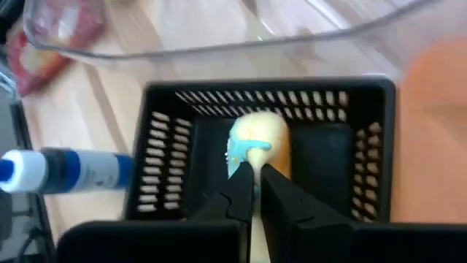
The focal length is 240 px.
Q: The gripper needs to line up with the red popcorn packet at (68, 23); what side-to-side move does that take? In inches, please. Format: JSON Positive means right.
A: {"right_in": -8.8}
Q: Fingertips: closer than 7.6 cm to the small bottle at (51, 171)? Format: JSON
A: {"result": false}
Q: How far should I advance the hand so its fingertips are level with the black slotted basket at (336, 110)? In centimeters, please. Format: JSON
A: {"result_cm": 4.9}
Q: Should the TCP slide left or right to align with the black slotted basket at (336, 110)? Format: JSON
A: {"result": "right"}
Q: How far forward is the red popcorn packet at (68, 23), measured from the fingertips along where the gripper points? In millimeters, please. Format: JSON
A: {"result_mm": 237}
